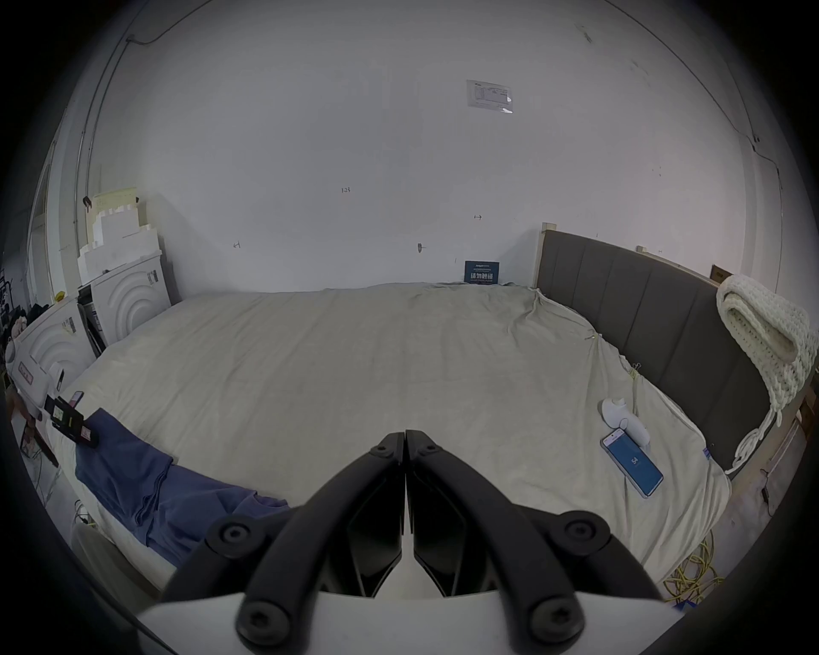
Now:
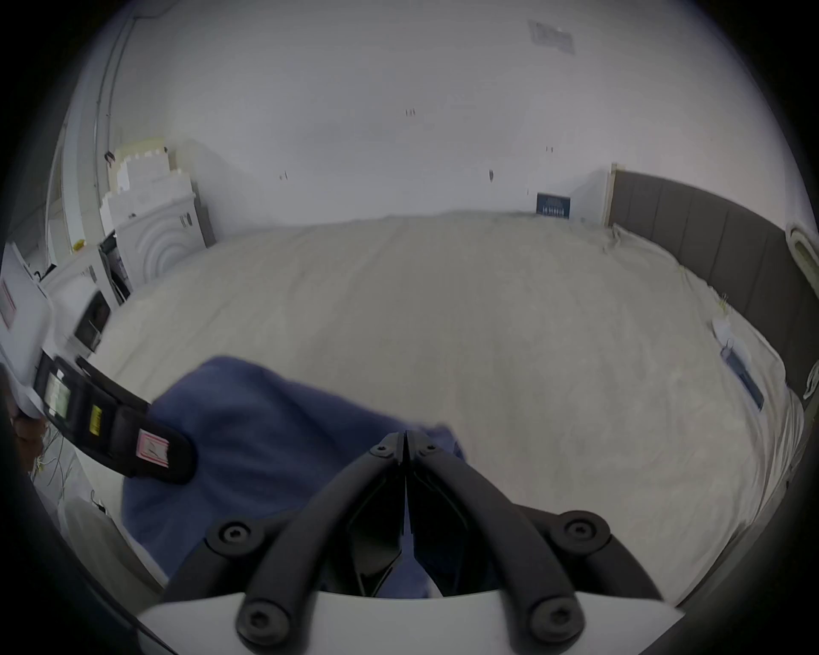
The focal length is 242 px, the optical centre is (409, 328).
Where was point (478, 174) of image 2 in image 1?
[407, 247]
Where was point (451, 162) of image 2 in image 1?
[382, 237]
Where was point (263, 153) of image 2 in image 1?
[219, 220]
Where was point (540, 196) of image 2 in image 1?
[468, 263]
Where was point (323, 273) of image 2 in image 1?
[249, 370]
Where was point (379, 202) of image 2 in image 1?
[319, 274]
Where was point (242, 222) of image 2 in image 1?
[201, 283]
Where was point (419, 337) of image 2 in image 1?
[295, 441]
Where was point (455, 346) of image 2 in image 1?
[314, 450]
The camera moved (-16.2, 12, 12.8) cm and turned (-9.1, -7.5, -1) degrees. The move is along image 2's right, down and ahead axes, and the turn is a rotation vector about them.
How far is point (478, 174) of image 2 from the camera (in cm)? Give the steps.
Same point in image 1: (407, 247)
Lens distortion: too large to triangulate
Depth by eye ~ 89.1 cm
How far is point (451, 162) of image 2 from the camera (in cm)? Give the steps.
Same point in image 1: (382, 237)
Lens distortion: too large to triangulate
Depth by eye ~ 87.3 cm
